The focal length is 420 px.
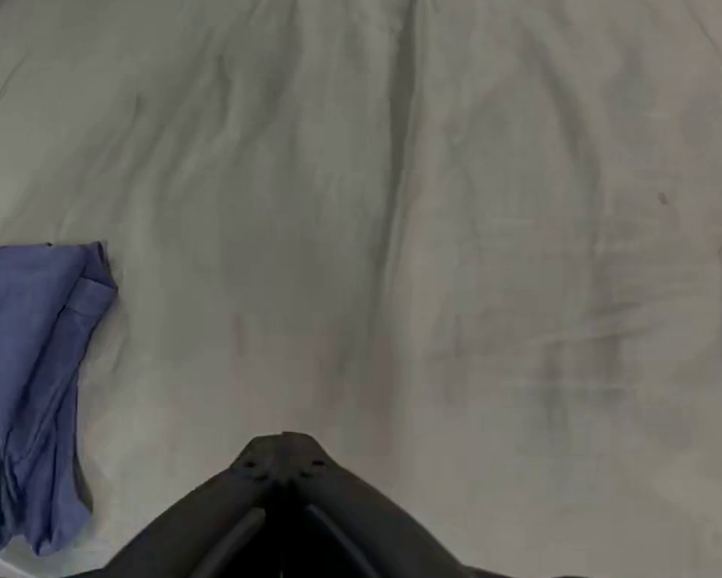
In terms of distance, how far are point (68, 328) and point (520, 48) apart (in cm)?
30.7

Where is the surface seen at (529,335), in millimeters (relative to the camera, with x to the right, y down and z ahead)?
(70, 19, 167)

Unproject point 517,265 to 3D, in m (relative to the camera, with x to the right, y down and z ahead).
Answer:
(0.068, -0.009, 0.177)

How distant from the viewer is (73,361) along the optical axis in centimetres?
18.9

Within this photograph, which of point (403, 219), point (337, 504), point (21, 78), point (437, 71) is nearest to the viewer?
point (337, 504)

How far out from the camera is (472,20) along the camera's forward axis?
23.1 centimetres

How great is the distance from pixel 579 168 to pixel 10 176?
1.376 ft

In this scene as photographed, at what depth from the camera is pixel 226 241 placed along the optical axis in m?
0.204

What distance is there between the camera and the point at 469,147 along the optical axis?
7.87 inches

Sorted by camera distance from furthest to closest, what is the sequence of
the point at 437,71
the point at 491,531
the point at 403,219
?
the point at 437,71
the point at 403,219
the point at 491,531

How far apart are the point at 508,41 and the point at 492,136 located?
0.256 ft

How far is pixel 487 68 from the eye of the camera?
0.216 meters

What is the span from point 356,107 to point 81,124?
22.8cm

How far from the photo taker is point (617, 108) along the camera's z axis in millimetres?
194

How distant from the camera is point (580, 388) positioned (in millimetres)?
156

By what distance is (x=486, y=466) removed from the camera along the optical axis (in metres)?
0.154

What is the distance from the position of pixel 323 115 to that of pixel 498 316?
0.141 metres

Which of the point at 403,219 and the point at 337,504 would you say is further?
the point at 403,219

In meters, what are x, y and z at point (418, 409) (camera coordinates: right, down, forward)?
(0.024, 0.048, 0.165)

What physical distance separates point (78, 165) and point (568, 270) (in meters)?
0.315

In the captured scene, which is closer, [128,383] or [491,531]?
[491,531]

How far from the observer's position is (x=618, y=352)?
0.516ft

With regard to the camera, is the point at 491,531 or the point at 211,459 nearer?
the point at 491,531
